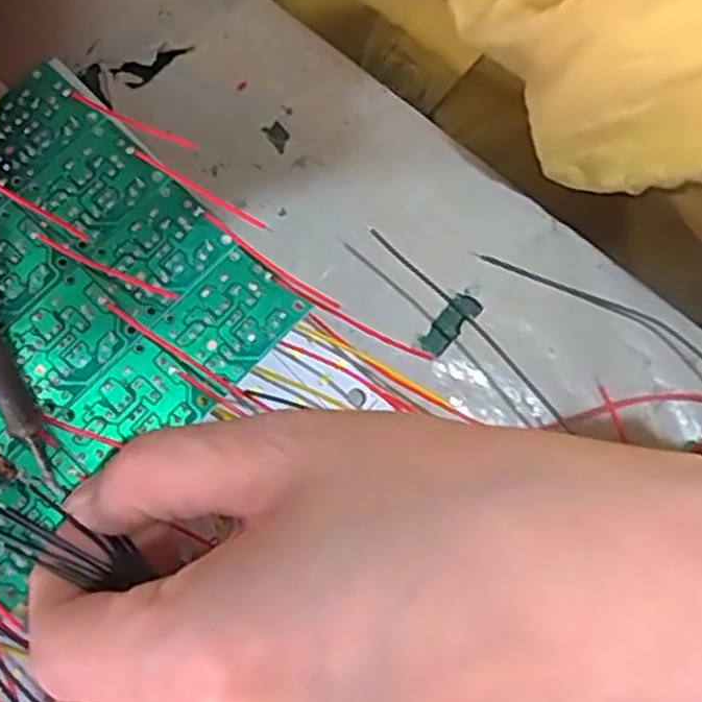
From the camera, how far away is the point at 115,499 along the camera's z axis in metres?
0.161

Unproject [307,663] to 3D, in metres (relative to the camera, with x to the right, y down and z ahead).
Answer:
(-0.008, 0.047, 0.125)

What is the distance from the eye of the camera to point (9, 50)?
217 mm

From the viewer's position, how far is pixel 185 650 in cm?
12.2

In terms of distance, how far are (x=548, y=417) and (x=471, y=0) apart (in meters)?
0.114

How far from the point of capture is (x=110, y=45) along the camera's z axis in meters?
0.229

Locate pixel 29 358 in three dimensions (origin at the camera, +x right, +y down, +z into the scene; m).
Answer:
(-0.080, 0.002, 0.187)

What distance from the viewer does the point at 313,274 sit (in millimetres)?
228

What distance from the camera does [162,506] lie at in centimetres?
15.9

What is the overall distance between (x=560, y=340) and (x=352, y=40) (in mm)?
122

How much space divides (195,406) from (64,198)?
66 millimetres

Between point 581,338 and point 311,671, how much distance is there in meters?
0.142

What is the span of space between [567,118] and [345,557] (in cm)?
13.0

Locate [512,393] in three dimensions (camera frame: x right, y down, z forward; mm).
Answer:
(40, 10, 228)

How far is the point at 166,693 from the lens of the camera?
0.410 feet

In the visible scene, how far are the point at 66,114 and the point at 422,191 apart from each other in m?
0.105

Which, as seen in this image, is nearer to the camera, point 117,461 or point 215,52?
point 117,461

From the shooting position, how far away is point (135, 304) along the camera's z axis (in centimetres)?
19.7

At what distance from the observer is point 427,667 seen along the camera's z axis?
13.2 cm

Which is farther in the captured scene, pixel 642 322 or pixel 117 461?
pixel 642 322
